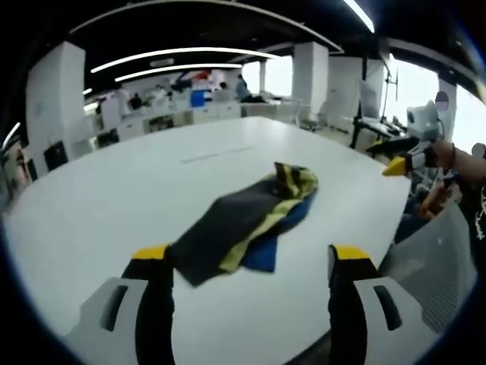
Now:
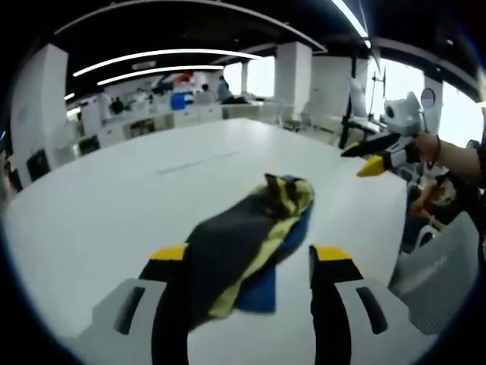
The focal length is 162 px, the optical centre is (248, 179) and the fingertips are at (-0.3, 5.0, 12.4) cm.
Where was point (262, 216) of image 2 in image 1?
[269, 195]
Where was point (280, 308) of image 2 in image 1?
[280, 270]
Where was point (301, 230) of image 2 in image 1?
[302, 209]
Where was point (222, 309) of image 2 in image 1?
[231, 263]
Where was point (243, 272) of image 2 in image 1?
[250, 234]
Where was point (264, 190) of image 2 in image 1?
[274, 177]
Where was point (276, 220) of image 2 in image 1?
[281, 199]
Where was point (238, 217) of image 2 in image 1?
[250, 194]
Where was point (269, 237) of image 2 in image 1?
[273, 211]
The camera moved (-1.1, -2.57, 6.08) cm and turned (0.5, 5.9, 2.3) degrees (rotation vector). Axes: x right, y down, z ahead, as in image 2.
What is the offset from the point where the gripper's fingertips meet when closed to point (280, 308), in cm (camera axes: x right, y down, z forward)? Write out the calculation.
Same point in image 1: (280, 270)
Lens distortion: too large to triangulate
Depth ≈ 14.7 cm
Right of the camera ≈ 3.8 cm
Down from the camera ≈ 15.6 cm
Offset = (right, down, depth) - fingertips = (3.8, 15.6, 14.7) - (-0.3, 5.0, 12.4) = (4.1, 10.6, 2.3) cm
Would closing now pinch that exact spot? no
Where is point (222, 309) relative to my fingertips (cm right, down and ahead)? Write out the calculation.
Same point in image 1: (231, 263)
Lens distortion: too large to triangulate
Depth ≈ 13.9 cm
Right of the camera ≈ -3.0 cm
Down from the camera ≈ 14.8 cm
Offset = (right, down, depth) - fingertips = (-3.0, 14.8, 13.9) - (-0.3, 5.0, 12.4) = (-2.7, 9.8, 1.5) cm
Would closing now pinch that exact spot? no
